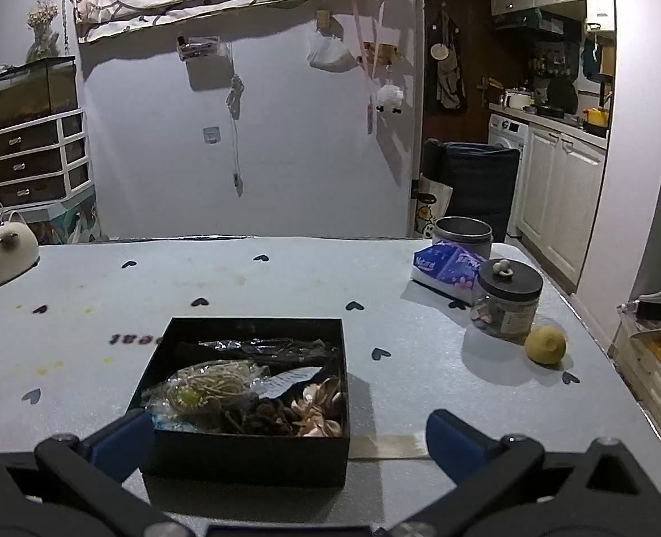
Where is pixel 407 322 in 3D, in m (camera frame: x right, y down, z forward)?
(0.108, 0.075, 0.583)

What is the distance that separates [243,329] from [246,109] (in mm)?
1019

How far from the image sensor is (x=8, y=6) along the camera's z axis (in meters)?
0.999

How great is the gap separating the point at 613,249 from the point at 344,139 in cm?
134.4

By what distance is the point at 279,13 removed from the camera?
1136 mm

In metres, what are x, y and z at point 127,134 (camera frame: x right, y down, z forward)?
(-0.692, -0.482, 1.296)

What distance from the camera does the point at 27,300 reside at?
614mm

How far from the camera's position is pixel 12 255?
2.215 ft

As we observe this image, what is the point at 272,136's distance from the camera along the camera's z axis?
4.350 feet

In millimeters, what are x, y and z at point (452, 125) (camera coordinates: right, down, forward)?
(1010, -1180, 3234)

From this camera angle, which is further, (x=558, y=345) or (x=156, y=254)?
(x=156, y=254)

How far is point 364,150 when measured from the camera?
4.422ft

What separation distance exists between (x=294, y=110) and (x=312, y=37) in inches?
9.85

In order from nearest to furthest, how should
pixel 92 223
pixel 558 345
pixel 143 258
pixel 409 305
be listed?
pixel 558 345 < pixel 409 305 < pixel 143 258 < pixel 92 223

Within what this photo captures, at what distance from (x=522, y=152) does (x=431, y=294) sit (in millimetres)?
2367

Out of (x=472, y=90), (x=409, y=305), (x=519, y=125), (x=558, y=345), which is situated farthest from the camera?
(x=472, y=90)

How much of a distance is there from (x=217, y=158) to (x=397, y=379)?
1.107 m

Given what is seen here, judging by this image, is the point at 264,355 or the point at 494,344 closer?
the point at 264,355

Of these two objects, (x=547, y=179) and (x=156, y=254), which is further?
(x=547, y=179)

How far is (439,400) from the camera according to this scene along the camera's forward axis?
44.4cm

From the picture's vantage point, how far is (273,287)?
0.663 metres

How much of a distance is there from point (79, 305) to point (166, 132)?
88.3cm

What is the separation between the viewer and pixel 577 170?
6.352 ft
